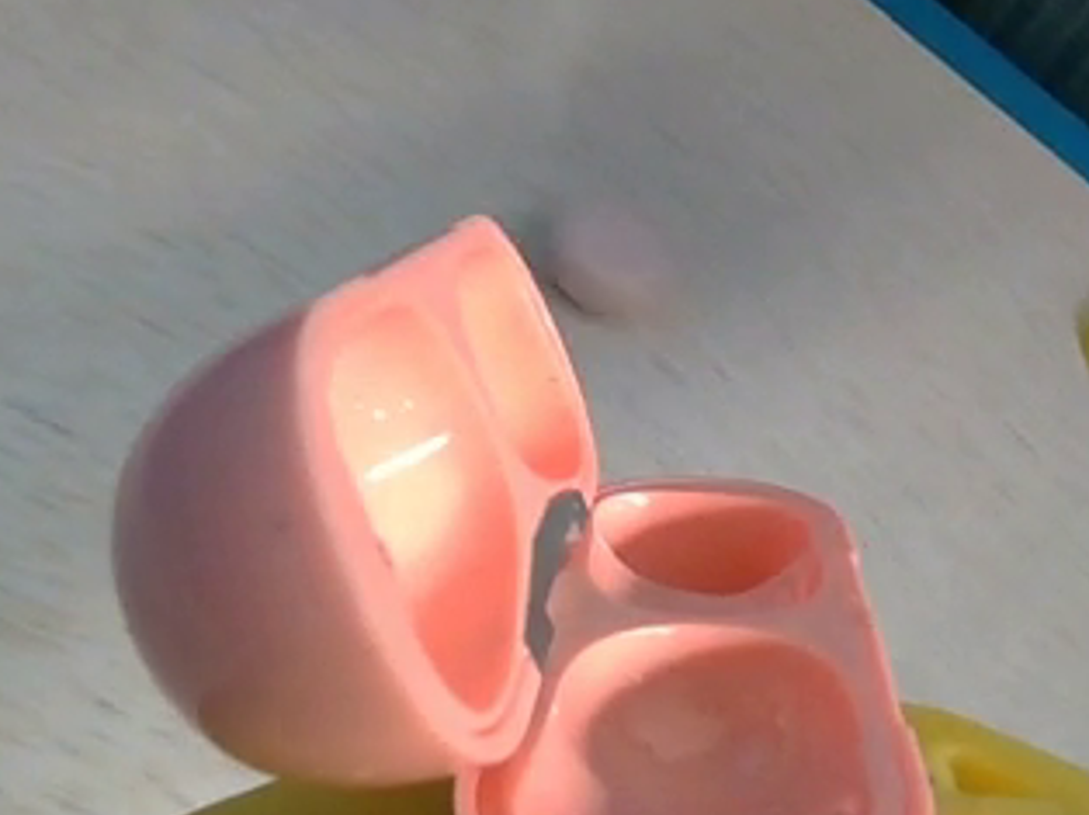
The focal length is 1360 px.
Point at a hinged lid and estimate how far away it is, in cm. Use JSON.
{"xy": [348, 504], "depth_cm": 6.0}
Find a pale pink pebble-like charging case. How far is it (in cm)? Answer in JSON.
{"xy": [688, 792], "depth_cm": 7.0}
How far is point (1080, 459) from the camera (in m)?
0.538
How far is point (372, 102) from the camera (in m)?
0.517
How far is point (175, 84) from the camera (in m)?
0.480
